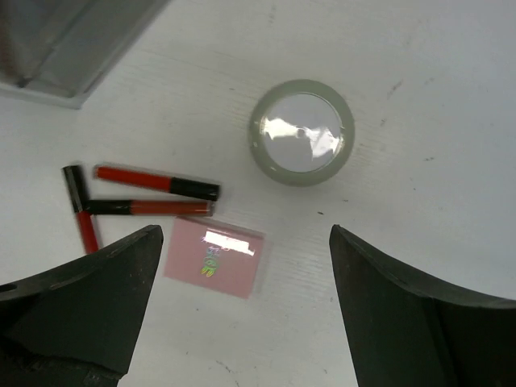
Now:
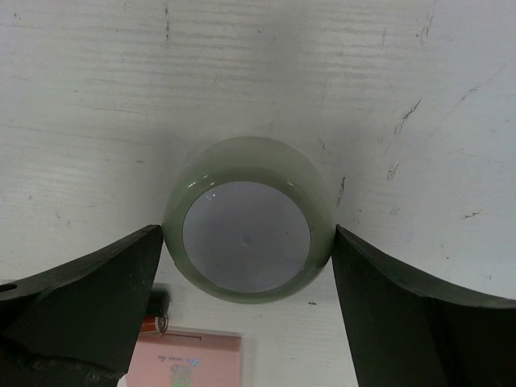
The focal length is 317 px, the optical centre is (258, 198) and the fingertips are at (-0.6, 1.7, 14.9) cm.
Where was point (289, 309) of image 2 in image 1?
[303, 215]
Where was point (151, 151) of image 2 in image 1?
[241, 83]
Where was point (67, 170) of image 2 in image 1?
[181, 87]
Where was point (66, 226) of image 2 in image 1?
[168, 126]
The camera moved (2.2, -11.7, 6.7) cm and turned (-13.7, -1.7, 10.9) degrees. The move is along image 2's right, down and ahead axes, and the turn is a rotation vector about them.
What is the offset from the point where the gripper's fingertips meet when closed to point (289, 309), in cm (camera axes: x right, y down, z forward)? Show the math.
In image 1: (303, 215)
Lens distortion: small
With the camera's turn undone = (303, 215) rotated by (13.7, 1.7, -10.9) degrees = (309, 129)
Disparity in y = 129 - 309 = -180 px
Pixels from centre = 129 - 198 = -69 px
Depth = (focal length * move down - pixels from centre * move ahead) / disparity = (317 * (-11.7) - (-69) * 6.7) / (-180) = (-3708.9 - (-462.3)) / (-180) = -3246.6 / (-180) = 18.0 cm
Right of the camera = (x - centre x) * depth / focal length = (289 - 258) * 18.0 / 317 = 1.8 cm
Down from the camera = (y - centre y) * depth / focal length = (309 - 198) * 18.0 / 317 = 6.3 cm
Offset = (right, down, depth) - fingertips = (1.8, 6.3, 18.0) - (-0.6, 1.7, 14.9) = (2.4, 4.6, 3.1) cm
Between the fingers? no
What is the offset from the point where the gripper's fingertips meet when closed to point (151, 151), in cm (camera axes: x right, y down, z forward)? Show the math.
In image 1: (241, 83)
Lens distortion: small
With the camera's turn undone = (241, 83) rotated by (13.7, 1.7, -10.9) degrees = (217, -7)
Disparity in y = -7 - 151 = -158 px
Pixels from centre = -7 - 198 = -205 px
Depth = (focal length * move down - pixels from centre * move ahead) / disparity = (317 * (-11.7) - (-205) * 6.7) / (-158) = (-3708.9 - (-1373.5)) / (-158) = -2335.4 / (-158) = 14.8 cm
Right of the camera = (x - centre x) * depth / focal length = (151 - 258) * 14.8 / 317 = -5.0 cm
Down from the camera = (y - centre y) * depth / focal length = (151 - 198) * 14.8 / 317 = -2.2 cm
Offset = (right, down, depth) - fingertips = (-5.0, -2.2, 14.8) - (-0.6, 1.7, 14.9) = (-4.4, -3.9, -0.1) cm
Between the fingers? no
